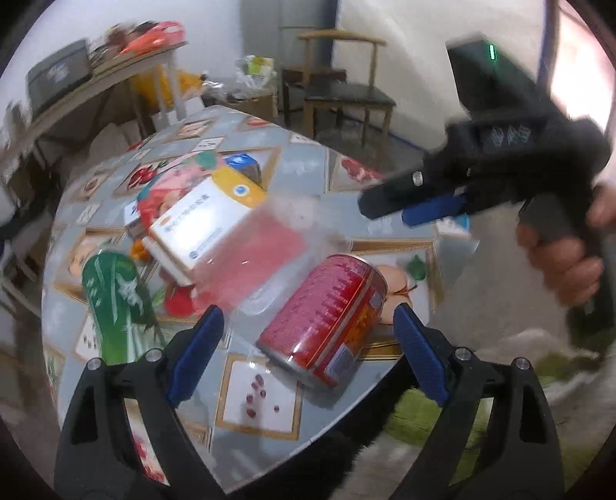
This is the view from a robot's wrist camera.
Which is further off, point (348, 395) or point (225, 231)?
point (225, 231)

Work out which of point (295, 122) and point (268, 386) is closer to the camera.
point (268, 386)

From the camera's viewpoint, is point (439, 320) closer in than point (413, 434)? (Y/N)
N

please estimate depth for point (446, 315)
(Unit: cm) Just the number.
68.9

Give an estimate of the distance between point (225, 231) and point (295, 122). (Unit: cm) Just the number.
162.6

